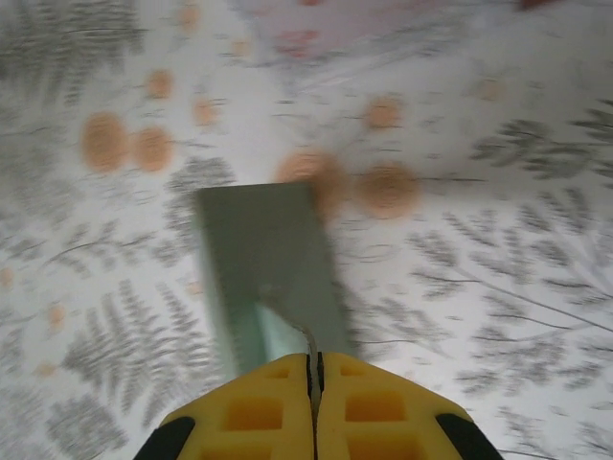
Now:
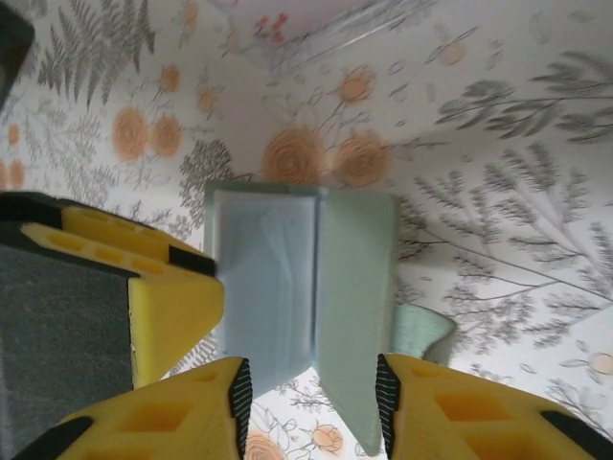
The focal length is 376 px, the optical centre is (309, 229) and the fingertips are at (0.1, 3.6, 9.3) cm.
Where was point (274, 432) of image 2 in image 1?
out of view
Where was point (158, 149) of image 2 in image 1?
[141, 162]
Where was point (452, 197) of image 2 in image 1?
[485, 236]
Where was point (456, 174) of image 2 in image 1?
[490, 213]
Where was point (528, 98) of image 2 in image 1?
[566, 141]
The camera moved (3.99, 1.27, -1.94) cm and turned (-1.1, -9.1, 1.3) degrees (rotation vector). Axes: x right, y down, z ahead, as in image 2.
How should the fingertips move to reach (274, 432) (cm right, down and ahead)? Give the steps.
Match in image 1: out of view, so can't triangulate
Depth by eye: about 23.7 cm
Right of the camera = (x - centre x) * depth / focal length = (274 - 309) * 23.7 / 376 = -2.2 cm
Down from the camera = (y - centre y) * depth / focal length = (432 - 229) * 23.7 / 376 = 12.8 cm
From the fingertips = (right, down, depth) - fingertips = (-2.2, 12.8, 23.7) - (0.1, 3.6, 9.3) = (-2.3, 9.2, 14.4) cm
Between the fingers? no
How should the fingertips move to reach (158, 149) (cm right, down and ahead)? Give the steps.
Match in image 1: (141, 162)
Lens distortion: small
Without the rotation = (141, 162) rotated by (1.1, 9.1, -1.3) degrees = (207, 161)
Shift in x = 207 - 158 = 49 px
Pixels from centre = 207 - 309 = -102 px
Depth = (focal length * move right - pixels from centre * move ahead) / shift = (376 * 3.99 - (-102) * (-1.94)) / 49 = (1500.24 - 197.88) / 49 = 1302.36 / 49 = 26.6 cm
Right of the camera = (x - centre x) * depth / focal length = (158 - 309) * 26.6 / 376 = -10.7 cm
Down from the camera = (y - centre y) * depth / focal length = (149 - 229) * 26.6 / 376 = -5.7 cm
From the fingertips = (right, down, depth) - fingertips = (-10.7, -5.7, 26.6) - (0.1, 3.6, 9.3) = (-10.8, -9.3, 17.3) cm
Between the fingers? no
